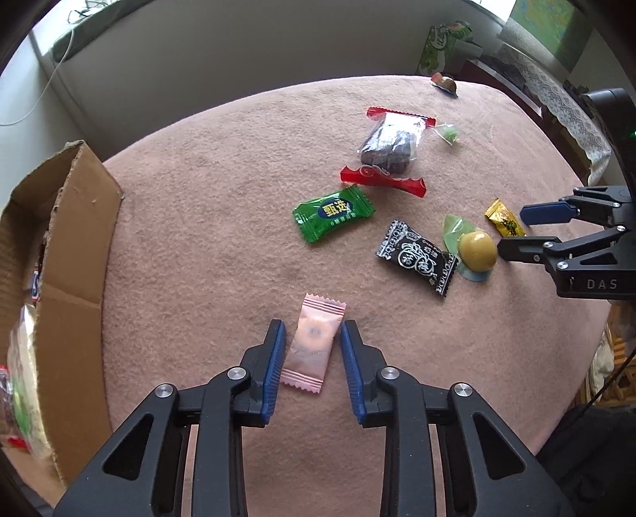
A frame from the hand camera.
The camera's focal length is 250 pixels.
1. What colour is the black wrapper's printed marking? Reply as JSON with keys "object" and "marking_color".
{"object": "black wrapper", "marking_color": "white"}
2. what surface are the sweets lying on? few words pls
round table with a fuzzy pinkish cover
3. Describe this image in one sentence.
Two black grippers with blue finger pads reach over a round table with several wrapped sweets on it, one gripper straddling a pink packet, with an open cardboard box at the left.
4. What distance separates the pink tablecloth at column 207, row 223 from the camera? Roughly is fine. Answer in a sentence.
I'd estimate 5 inches.
